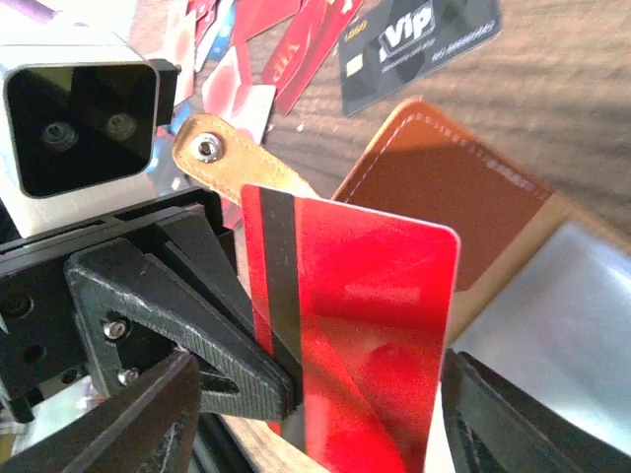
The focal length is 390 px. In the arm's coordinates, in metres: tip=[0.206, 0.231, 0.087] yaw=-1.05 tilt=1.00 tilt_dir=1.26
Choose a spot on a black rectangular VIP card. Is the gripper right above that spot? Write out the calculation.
Black rectangular VIP card: at (404, 38)
Where the gripper would land: (330, 374)
Gap right in the image ≈ -0.014 m (as if seen from straight overhead; perspective puts the point's pixel right of the landing spot)
Gap up in the image ≈ 0.149 m
Image right, in the arm's axes = (cos(yaw), sin(yaw)) = (cos(-1.05), sin(-1.05)) = (0.498, -0.867)
Image up, in the arm's axes = (-sin(yaw), cos(yaw)) = (0.867, 0.498)
Move = gap right · image right + gap up · image up = -0.014 · (0.498, -0.867) + 0.149 · (0.867, 0.498) = (0.122, 0.086) m
New position = tip + move = (0.206, 0.231) + (0.122, 0.086) = (0.328, 0.317) m
Distance to move = √(0.122² + 0.086²) = 0.149 m
Lined up (within 0.02 m)? 0.149 ≥ 0.02, so no
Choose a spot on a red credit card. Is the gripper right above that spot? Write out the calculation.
Red credit card: at (351, 283)
Where the gripper would land: (330, 374)
Gap right in the image ≈ 0.017 m
Gap up in the image ≈ 0.021 m
Image right, in the arm's axes = (cos(yaw), sin(yaw)) = (cos(-1.05), sin(-1.05)) = (0.498, -0.867)
Image up, in the arm's axes = (-sin(yaw), cos(yaw)) = (0.867, 0.498)
Move = gap right · image right + gap up · image up = 0.017 · (0.498, -0.867) + 0.021 · (0.867, 0.498) = (0.027, -0.004) m
New position = tip + move = (0.206, 0.231) + (0.027, -0.004) = (0.233, 0.227) m
Distance to move = √(0.027² + (-0.004)²) = 0.027 m
Lined up (within 0.02 m)? 0.027 ≥ 0.02, so no
